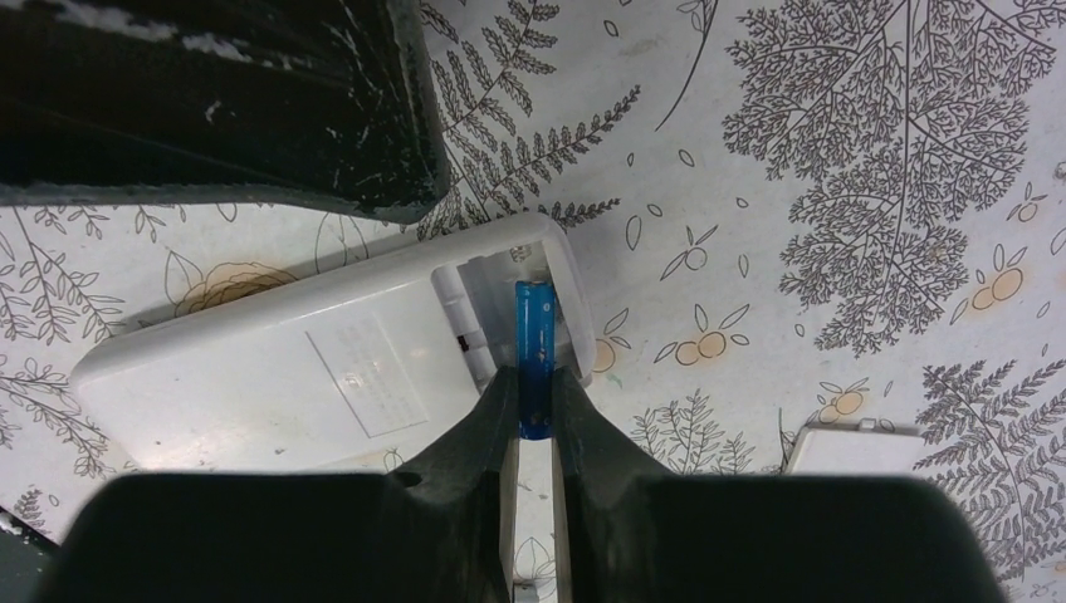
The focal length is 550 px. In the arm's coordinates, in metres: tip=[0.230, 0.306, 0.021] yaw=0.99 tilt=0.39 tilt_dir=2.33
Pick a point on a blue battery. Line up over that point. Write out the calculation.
Blue battery: at (534, 294)
Going straight down, the gripper lands at: (530, 342)
Gap right in the image ~ 0.000 m
Gap up in the image ~ 0.026 m
Image right, in the arm's axes = (cos(yaw), sin(yaw)) = (cos(0.99), sin(0.99)) = (0.549, 0.836)
Image up, in the arm's axes = (-sin(yaw), cos(yaw)) = (-0.836, 0.549)
Move = gap right * image right + gap up * image up = 0.000 * (0.549, 0.836) + 0.026 * (-0.836, 0.549) = (-0.022, 0.014) m
Goal = tip + move = (0.230, 0.306) + (-0.022, 0.014) = (0.208, 0.320) m
Distance to move = sqrt((-0.022)**2 + 0.014**2) = 0.026 m
Lined up before moving (within 0.02 m)? 0.026 >= 0.02, so no
